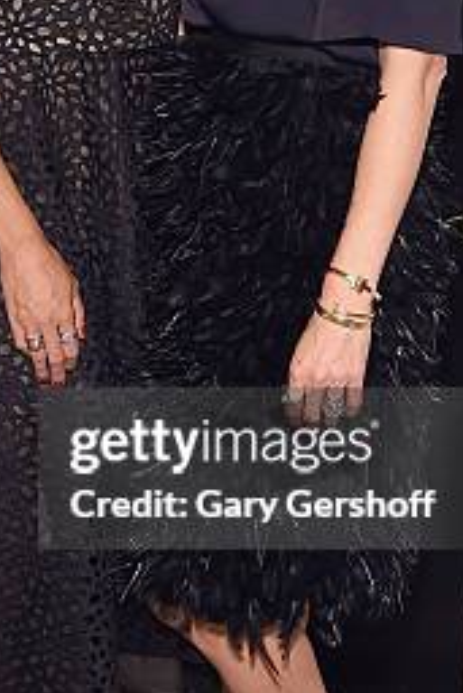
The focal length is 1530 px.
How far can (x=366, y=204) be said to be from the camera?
1.75 meters

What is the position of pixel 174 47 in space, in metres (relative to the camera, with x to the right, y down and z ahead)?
(-0.07, -0.38, 1.93)

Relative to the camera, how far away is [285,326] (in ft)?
6.08

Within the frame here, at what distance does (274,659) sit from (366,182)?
69 cm

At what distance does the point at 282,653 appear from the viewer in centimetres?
205

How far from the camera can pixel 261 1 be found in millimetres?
1780

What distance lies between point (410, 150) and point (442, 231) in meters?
0.18

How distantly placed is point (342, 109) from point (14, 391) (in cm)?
56

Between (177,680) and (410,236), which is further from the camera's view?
(177,680)

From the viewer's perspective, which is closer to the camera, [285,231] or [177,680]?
[285,231]

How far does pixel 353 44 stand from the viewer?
176 centimetres

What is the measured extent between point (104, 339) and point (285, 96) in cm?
44

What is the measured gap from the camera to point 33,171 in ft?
6.31

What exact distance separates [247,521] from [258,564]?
2.3 inches

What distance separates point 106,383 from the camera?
2.03 metres

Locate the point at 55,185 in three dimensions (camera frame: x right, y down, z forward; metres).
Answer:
(-0.22, -0.21, 1.95)

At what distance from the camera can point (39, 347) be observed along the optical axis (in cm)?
194

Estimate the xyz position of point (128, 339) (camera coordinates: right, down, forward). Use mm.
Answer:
(-136, -9, 2031)

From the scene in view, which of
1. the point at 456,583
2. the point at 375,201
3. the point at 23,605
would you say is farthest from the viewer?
the point at 456,583

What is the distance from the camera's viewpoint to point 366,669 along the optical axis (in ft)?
8.52

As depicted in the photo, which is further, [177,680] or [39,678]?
[177,680]

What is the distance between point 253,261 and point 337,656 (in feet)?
3.24

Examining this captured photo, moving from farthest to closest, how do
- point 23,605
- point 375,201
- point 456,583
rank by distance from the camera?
point 456,583 → point 23,605 → point 375,201
